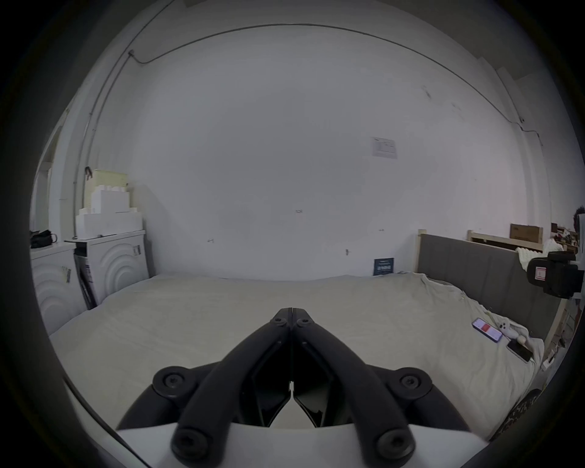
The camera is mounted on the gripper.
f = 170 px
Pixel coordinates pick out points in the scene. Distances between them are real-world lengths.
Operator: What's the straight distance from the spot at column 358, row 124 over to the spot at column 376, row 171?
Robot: roughly 15.6in
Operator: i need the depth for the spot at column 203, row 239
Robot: The camera is 45.8in from the spot at column 203, row 239.
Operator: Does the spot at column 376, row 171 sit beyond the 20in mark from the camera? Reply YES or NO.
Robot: YES
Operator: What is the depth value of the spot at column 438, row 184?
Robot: Roughly 44.4in from the viewpoint.
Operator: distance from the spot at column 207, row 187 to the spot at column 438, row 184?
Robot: They're about 75.1in apart.
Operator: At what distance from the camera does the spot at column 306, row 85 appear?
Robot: Its depth is about 40.8in.
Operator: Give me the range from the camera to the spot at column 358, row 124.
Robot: It's roughly 42.5in from the lens.
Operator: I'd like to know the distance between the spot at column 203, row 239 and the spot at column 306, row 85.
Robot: Around 57.0in.
